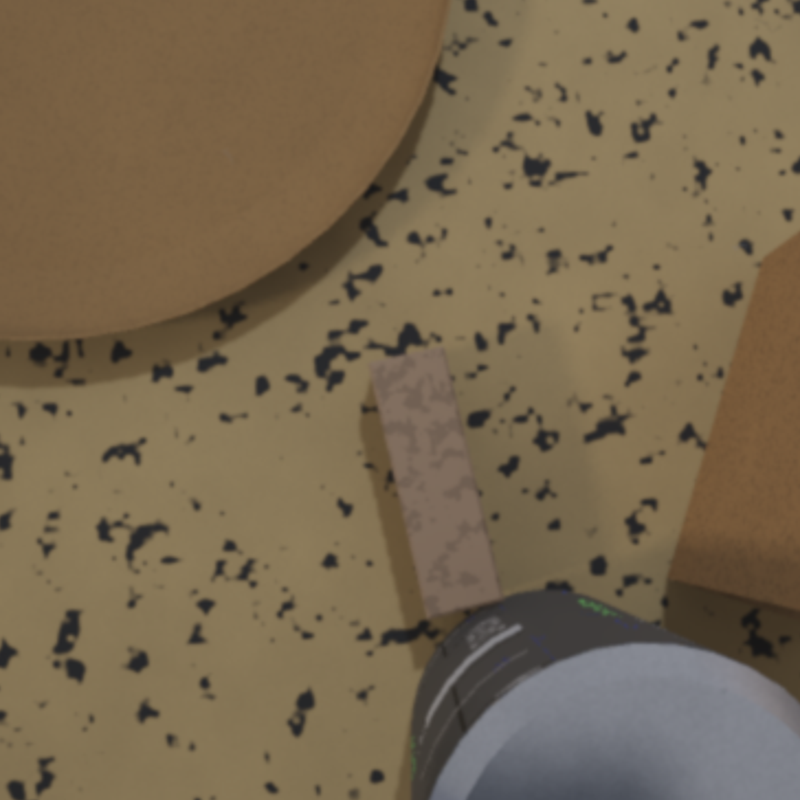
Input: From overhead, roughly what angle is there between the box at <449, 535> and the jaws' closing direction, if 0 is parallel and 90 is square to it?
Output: 76°
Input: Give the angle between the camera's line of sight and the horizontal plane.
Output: 84°
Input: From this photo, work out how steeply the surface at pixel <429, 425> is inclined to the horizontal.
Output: 0°
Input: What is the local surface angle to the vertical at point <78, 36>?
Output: 90°
